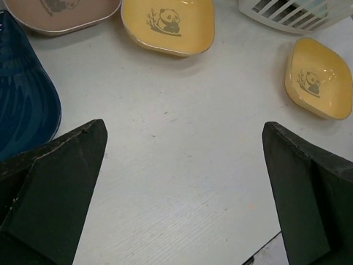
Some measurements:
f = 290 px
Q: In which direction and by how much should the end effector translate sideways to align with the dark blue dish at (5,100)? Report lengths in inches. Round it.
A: Left 8 inches.
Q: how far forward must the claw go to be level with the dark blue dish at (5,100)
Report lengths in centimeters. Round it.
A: 11 centimeters.
